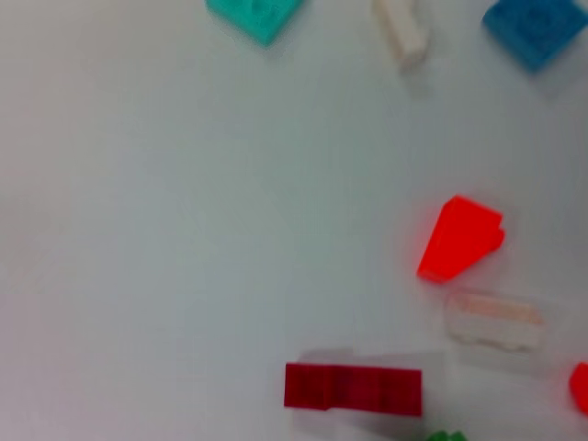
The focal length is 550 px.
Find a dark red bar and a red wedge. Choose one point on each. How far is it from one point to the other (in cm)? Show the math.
Dark red bar: pixel (354, 387), depth ≈ 19.7 cm
Red wedge: pixel (458, 240), depth ≈ 20.2 cm
Offset in the image plane ≈ 6.4 cm
Depth offset = 20.2 - 19.7 = 0.5 cm
Total distance = sqrt(offset in the image plane^2 + depth offset^2) = sqrt(6.4^2 + 0.5^2) = 6.4 cm
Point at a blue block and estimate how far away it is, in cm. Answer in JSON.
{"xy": [538, 31], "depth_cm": 22.7}
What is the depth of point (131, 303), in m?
0.211
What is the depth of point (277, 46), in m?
0.237
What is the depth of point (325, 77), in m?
0.234
